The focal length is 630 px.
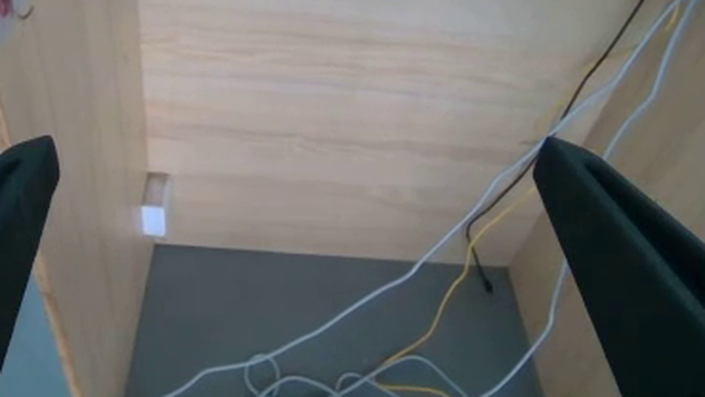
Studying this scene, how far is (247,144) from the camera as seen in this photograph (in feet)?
3.564

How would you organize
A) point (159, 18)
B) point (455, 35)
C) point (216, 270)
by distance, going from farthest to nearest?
point (216, 270) > point (455, 35) > point (159, 18)

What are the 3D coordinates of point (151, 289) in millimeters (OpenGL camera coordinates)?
(-384, -177, -1196)

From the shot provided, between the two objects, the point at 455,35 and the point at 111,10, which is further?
the point at 455,35

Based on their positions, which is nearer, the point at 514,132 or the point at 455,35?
the point at 455,35

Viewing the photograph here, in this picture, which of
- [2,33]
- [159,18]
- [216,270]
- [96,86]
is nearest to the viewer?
[2,33]

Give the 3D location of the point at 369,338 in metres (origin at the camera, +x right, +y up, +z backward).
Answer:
(0.029, -0.265, -1.230)

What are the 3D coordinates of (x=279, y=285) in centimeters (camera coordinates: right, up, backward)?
(-14.4, -17.3, -126.2)

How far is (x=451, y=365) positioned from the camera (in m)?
1.236

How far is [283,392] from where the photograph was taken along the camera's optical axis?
3.717 feet

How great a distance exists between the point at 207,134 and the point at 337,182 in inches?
10.15

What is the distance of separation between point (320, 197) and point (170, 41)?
0.424 meters

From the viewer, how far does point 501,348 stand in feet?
4.196

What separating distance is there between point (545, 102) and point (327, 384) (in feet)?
1.988

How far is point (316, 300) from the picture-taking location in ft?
4.123

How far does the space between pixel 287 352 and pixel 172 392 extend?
218 millimetres

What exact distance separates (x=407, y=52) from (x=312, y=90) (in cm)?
15.7

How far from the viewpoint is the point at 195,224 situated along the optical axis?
1.227 metres

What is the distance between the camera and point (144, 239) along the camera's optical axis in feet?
3.651

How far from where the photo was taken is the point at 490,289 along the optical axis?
1.353m

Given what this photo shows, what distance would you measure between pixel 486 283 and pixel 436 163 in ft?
1.076

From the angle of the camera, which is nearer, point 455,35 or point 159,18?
point 159,18

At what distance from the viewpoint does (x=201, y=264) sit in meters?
1.254
